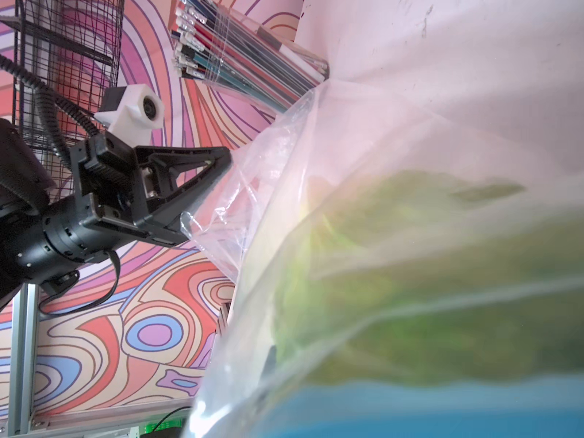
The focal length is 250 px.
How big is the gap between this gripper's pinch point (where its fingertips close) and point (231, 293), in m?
0.550

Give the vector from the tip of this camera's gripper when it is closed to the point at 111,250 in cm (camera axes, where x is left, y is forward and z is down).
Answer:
(16.3, 12.3, -2.3)

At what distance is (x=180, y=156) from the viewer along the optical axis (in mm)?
213

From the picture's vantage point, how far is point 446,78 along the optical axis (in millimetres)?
175

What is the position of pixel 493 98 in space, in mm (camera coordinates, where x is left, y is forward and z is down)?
(-119, 148, -67)

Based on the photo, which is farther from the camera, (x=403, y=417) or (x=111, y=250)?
(x=111, y=250)

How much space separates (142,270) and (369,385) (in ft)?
1.812

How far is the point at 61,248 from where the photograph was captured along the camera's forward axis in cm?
20.2

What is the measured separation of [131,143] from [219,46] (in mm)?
138

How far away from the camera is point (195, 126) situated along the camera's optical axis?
1.590 ft

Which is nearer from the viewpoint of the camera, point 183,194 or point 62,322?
point 183,194

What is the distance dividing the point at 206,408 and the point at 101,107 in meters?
0.274

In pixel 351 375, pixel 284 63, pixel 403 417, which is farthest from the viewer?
pixel 284 63

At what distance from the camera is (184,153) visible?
21.5 centimetres

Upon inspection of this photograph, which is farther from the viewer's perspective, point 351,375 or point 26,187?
point 26,187

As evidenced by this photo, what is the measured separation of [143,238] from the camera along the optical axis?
0.211 m

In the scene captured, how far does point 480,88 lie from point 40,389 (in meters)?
0.829

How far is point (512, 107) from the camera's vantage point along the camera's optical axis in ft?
0.457

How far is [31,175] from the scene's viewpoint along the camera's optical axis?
198 mm

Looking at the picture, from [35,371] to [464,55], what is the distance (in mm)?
806

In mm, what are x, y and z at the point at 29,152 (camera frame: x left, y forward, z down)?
(227, 206, -53)

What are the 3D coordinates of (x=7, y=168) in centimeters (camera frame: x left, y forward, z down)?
(22.1, 18.4, -3.7)

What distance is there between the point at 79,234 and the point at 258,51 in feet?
0.841

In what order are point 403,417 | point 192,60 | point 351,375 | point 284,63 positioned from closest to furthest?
1. point 403,417
2. point 351,375
3. point 192,60
4. point 284,63

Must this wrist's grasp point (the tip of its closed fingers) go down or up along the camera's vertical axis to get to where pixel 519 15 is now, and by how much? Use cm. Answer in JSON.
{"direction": "up", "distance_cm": 15.9}

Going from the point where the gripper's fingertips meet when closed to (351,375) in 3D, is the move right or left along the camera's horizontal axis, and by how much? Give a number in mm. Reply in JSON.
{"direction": "right", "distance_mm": 26}

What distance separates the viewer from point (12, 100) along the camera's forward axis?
0.356 metres
